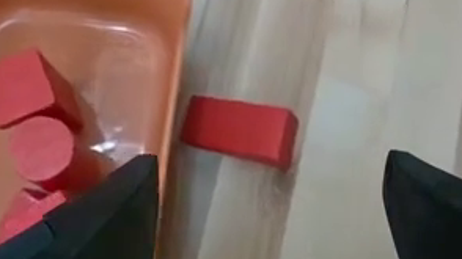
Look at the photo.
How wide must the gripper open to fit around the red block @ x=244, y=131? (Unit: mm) The breadth of the red block @ x=244, y=131 is about 29 mm.
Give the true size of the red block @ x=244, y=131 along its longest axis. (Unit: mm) The estimated length of the red block @ x=244, y=131 is 62 mm.
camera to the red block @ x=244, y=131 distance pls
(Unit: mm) Along the camera's viewing axis, the red block @ x=244, y=131 is 279 mm out.
